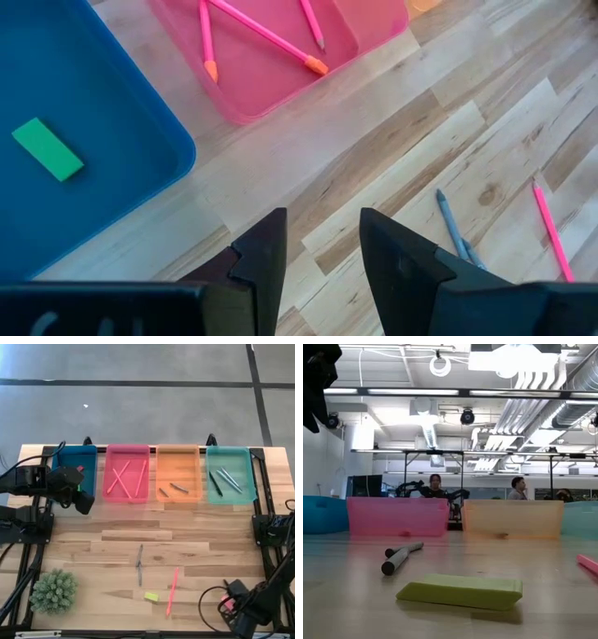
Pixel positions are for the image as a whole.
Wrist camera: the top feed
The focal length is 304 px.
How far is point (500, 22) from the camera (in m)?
0.40
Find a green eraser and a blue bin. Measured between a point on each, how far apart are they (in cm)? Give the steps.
Green eraser: pixel (49, 148), depth ≈ 22.3 cm
Blue bin: pixel (84, 111), depth ≈ 23.7 cm
Offset in the image plane ≈ 3.5 cm
Depth offset = 23.7 − 22.3 = 1.4 cm
Straight-line distance = √(offset in the image plane² + depth offset²) = √(3.5² + 1.4²) = 3.8 cm
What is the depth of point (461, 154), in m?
0.36
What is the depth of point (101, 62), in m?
0.24
